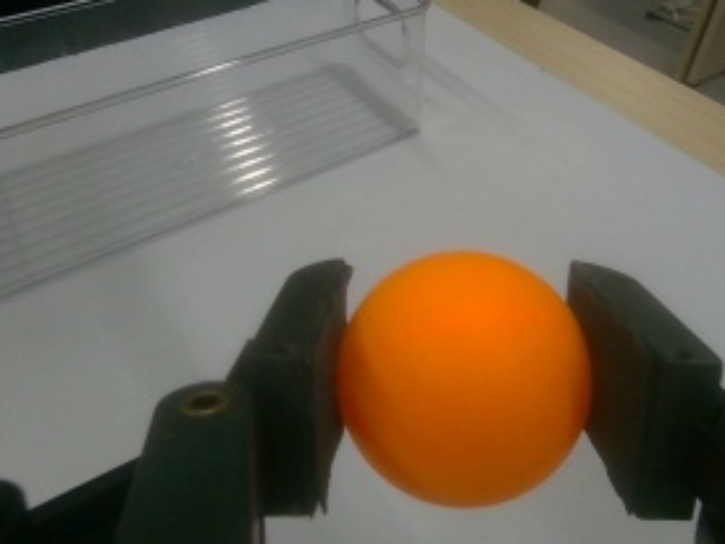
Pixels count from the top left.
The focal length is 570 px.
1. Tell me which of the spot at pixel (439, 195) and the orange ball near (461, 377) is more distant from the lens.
the spot at pixel (439, 195)
